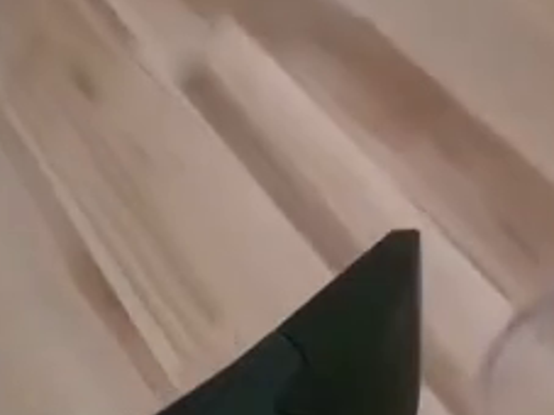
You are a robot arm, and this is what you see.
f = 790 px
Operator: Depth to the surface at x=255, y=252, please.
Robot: 359 millimetres
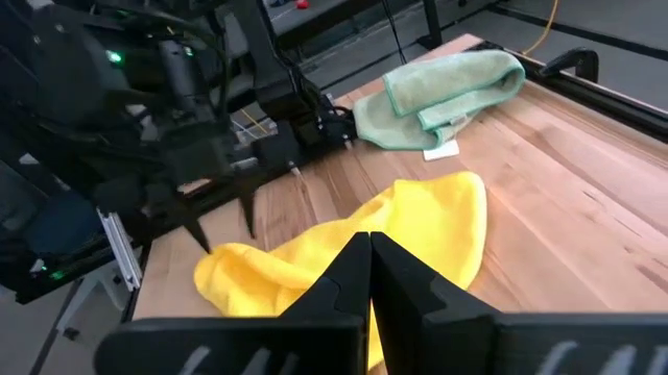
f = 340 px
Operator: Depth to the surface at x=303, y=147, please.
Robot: 617 millimetres
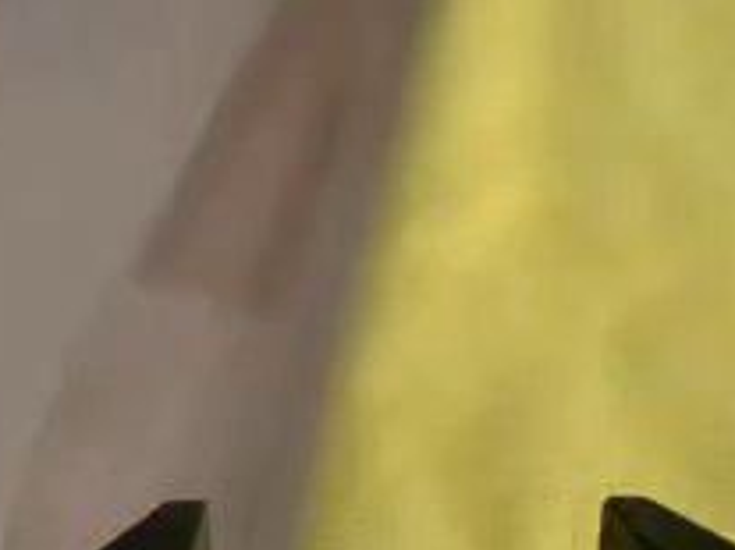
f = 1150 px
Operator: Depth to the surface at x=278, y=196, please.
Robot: 231 millimetres
